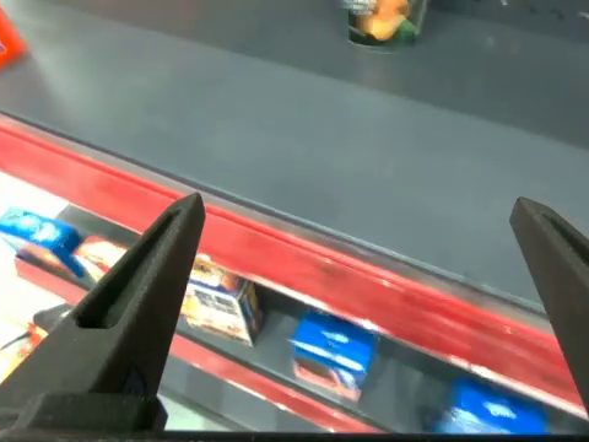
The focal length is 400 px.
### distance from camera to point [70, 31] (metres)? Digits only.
0.361

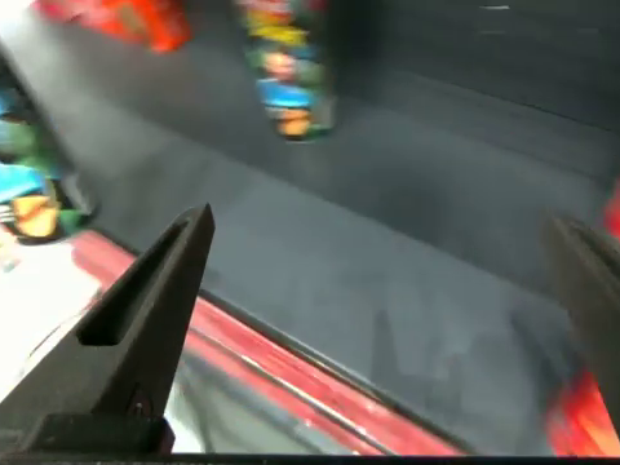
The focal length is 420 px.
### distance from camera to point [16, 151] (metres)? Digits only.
0.386

